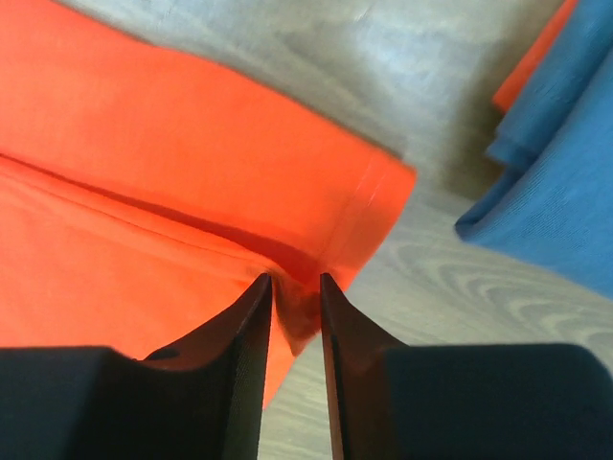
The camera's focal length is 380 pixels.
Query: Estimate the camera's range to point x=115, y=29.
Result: 128 mm
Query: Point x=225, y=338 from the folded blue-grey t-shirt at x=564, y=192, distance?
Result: 104 mm
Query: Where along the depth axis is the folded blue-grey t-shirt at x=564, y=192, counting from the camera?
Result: 110 mm
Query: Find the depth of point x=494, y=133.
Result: 145 mm
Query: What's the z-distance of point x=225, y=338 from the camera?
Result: 85 mm
